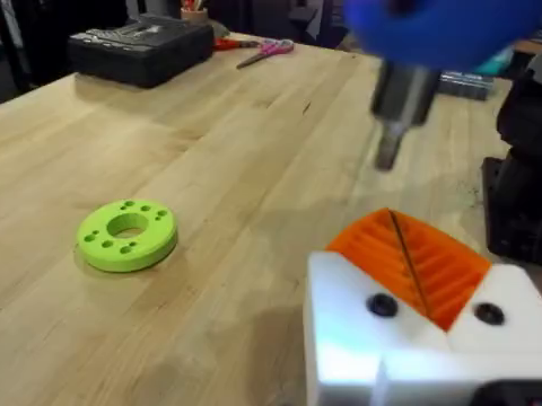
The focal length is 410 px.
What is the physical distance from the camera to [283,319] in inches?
13.47

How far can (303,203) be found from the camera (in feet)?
1.546

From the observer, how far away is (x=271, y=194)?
483 millimetres

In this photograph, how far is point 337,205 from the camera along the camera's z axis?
472 mm

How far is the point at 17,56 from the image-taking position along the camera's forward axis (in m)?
2.132

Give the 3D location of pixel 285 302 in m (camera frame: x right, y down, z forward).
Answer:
(0.013, 0.087, 0.356)

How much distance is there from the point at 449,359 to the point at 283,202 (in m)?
0.389

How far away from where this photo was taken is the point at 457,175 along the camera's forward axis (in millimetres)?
533

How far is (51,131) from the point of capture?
1.913ft

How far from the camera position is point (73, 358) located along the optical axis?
309 mm

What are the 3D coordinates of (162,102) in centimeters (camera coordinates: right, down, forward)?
(-17.5, -16.3, 67.4)

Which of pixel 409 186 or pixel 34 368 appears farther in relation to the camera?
pixel 409 186

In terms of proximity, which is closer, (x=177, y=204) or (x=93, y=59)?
(x=177, y=204)

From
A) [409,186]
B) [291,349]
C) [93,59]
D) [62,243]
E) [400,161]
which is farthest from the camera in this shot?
[93,59]

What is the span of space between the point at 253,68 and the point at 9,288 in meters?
0.601

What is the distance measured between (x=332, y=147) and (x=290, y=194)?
0.444 feet

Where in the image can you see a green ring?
[127,235]

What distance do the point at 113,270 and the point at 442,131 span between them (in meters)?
0.515
